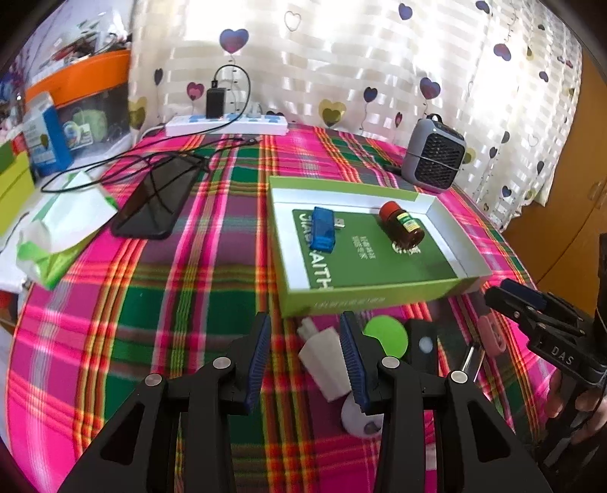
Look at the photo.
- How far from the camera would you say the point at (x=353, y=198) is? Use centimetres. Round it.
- Maybe 27 cm.
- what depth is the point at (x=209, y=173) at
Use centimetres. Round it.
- Looks like 28 cm.
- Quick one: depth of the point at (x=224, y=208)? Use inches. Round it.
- I'd say 9 in.
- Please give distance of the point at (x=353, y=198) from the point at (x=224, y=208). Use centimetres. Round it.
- Roughly 15 cm.
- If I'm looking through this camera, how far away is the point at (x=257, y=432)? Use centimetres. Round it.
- Its depth is about 11 cm.
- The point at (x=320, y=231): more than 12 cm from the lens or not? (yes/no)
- yes
